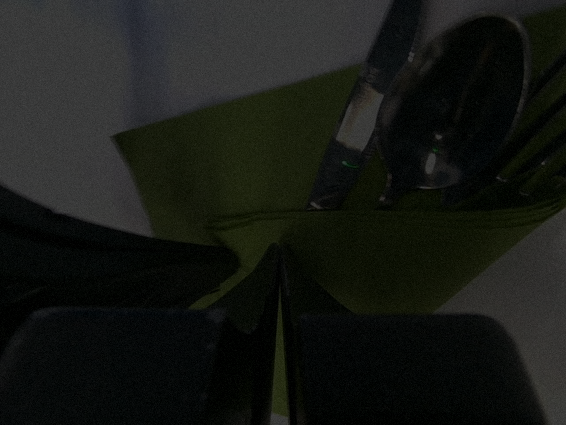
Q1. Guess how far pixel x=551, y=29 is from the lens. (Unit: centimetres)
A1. 8.7

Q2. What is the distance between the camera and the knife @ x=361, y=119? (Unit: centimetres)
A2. 11.7

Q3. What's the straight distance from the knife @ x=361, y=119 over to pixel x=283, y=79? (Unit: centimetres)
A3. 3.8

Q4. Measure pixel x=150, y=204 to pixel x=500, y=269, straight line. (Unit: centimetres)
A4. 17.8

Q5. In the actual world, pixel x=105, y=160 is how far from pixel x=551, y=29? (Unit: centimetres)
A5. 22.6

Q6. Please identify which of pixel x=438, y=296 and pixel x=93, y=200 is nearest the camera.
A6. pixel x=438, y=296

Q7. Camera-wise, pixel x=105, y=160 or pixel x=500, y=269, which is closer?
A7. pixel x=500, y=269

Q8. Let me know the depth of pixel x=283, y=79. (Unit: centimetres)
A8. 13.4

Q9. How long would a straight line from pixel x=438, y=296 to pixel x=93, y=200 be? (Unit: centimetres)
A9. 23.0

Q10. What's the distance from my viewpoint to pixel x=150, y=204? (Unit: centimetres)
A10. 20.5

